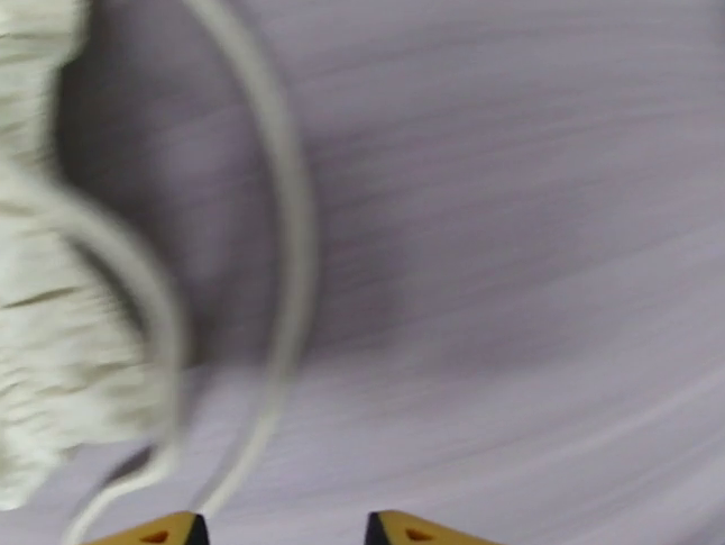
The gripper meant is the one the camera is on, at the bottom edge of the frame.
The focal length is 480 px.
- Please estimate the fingertips' distance from the drawstring at (291,235). (in cm)
- Approximately 6.9 cm
